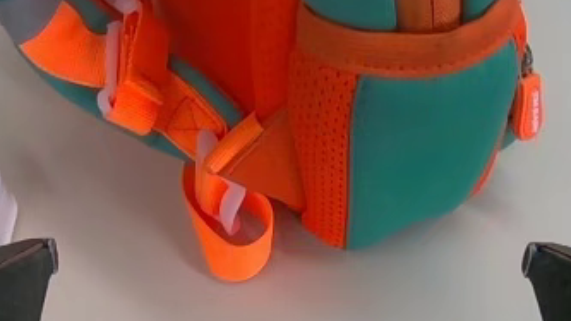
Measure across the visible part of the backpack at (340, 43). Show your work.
True size ≈ 15.8 cm
Edges: (14, 43), (528, 43)
Size in the image = 528 − 14 = 514 px
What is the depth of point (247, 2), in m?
0.195
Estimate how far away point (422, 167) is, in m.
0.208
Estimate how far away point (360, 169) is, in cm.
20.5
